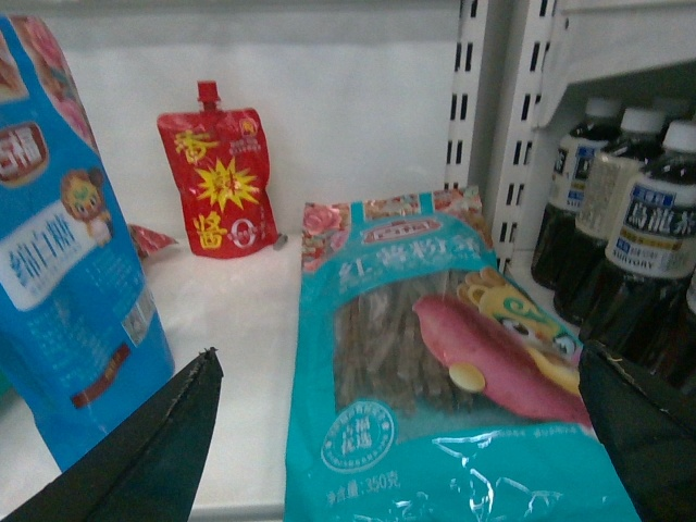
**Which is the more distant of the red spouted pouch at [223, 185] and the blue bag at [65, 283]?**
the red spouted pouch

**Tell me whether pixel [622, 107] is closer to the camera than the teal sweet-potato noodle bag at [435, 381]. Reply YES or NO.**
NO

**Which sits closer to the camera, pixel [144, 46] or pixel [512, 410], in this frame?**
pixel [512, 410]

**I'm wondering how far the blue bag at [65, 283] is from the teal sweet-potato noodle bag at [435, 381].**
20.9 cm

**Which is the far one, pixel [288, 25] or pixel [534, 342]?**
pixel [288, 25]

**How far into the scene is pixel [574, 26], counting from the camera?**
39.0 cm

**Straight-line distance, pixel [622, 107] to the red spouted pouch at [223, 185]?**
40.1 cm

